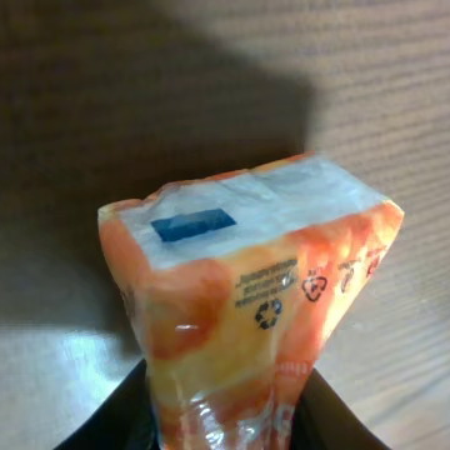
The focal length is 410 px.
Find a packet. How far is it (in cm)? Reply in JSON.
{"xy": [244, 254], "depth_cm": 6.2}
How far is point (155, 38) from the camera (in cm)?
6.7
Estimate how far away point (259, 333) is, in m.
0.065
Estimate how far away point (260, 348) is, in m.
0.066
